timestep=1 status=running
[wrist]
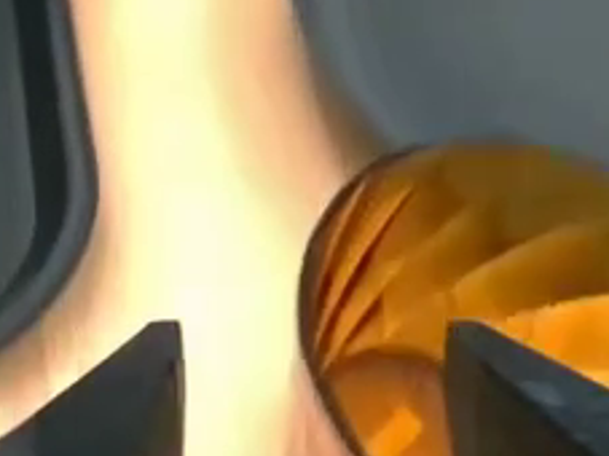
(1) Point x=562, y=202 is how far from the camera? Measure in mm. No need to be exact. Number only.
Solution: 194
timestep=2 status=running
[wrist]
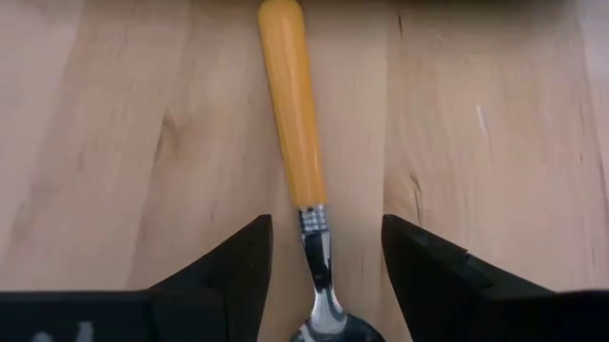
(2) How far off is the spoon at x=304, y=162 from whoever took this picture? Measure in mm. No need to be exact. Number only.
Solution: 109
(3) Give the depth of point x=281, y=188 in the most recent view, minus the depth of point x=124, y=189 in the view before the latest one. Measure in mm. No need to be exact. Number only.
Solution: -190
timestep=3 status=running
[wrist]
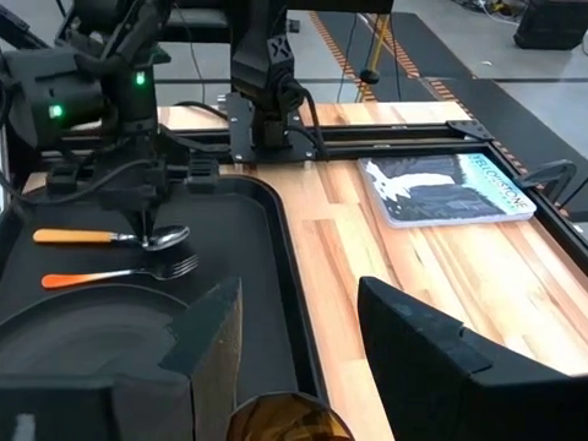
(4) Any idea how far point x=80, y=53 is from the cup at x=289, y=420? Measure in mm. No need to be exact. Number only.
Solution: 338
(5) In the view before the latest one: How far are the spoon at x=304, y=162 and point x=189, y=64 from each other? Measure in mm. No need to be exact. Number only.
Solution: 63
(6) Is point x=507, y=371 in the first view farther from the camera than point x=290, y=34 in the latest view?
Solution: no
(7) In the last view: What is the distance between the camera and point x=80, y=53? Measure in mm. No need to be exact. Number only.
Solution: 326
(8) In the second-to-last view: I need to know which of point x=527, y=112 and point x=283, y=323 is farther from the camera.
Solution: point x=527, y=112
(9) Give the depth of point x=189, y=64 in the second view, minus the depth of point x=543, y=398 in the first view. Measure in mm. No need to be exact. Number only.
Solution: 40
